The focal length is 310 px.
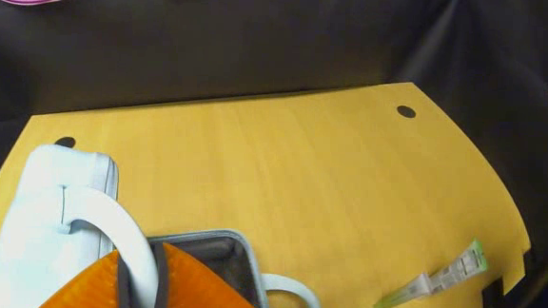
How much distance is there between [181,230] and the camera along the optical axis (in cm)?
45.3

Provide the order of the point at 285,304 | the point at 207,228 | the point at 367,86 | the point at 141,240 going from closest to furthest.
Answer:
the point at 141,240
the point at 285,304
the point at 207,228
the point at 367,86

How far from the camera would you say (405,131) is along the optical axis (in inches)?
27.72

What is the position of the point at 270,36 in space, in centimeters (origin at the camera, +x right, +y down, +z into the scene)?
(0.8, -29.1, 64.1)

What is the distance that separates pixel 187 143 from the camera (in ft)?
1.97

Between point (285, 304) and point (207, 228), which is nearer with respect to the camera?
point (285, 304)

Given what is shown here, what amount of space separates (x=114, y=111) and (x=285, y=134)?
411 mm

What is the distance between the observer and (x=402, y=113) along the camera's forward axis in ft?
2.49

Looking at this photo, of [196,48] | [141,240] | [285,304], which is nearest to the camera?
[141,240]

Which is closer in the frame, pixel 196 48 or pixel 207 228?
pixel 207 228

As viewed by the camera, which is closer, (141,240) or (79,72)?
(141,240)

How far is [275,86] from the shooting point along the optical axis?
30.17 inches

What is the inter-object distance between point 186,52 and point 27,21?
360 millimetres

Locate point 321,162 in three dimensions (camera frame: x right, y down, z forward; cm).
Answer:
(9.5, 1.9, 60.5)

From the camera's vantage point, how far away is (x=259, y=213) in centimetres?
50.0

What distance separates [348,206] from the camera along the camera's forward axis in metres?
0.53

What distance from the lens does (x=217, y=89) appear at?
719mm

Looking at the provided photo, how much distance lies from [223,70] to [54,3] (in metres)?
0.41

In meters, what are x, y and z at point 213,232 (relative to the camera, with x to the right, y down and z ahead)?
(-0.076, 0.123, 0.402)

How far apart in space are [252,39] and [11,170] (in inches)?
24.65

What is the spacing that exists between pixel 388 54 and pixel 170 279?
2.812 feet

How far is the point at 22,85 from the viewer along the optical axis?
0.51m

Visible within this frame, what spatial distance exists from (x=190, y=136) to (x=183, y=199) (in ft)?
0.58
